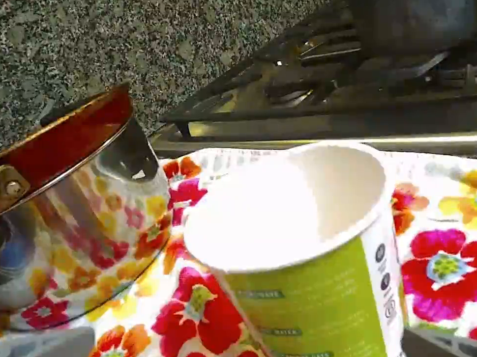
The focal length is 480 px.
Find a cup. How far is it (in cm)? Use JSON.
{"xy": [306, 260], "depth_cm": 15.6}
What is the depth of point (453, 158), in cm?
32.5
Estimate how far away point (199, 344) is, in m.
0.271
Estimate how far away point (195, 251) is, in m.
0.180
